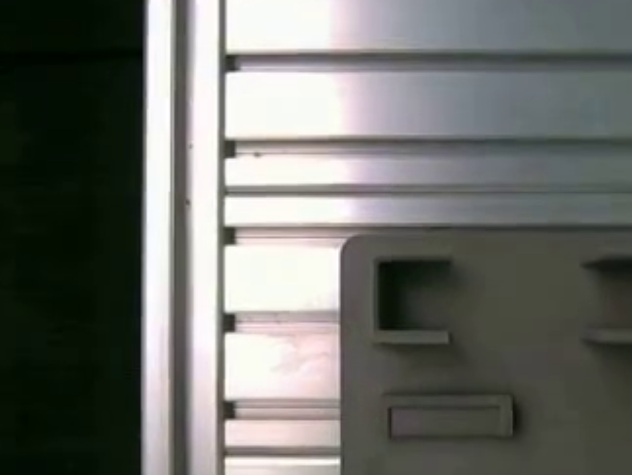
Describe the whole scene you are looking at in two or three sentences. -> A shiny metal surface with horizontal grooves fills most of the view, bordered by an upright metal strip on its left. A grey, round-cornered panel with raised features lies over the lower right part of it. Beyond the metal strip, the left side of the view is almost black.
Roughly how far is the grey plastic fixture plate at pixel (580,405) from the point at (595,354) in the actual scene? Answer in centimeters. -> 2.4 cm
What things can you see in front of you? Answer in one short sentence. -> I can see a grooved silver metal surface, a grey panel with raised shapes on it, and a dark area along the left.
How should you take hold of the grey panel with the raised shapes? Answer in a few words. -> Grip a raised edge, gently.
